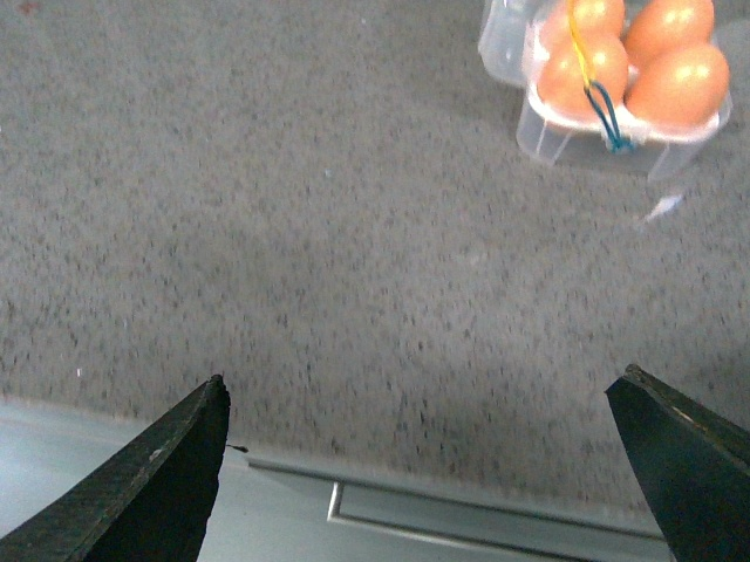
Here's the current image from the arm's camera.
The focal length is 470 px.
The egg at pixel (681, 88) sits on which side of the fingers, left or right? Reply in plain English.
With respect to the fingers, the egg at pixel (681, 88) is located on the right.
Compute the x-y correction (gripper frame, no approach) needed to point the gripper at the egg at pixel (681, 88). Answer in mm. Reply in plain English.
The in-plane displacement from the gripper axis to the egg at pixel (681, 88) amounts to 137mm to the right and 42mm up.
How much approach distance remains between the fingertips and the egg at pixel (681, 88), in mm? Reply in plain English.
Along the gripper's pointing direction, the egg at pixel (681, 88) lies ahead of the fingertips by 160mm.
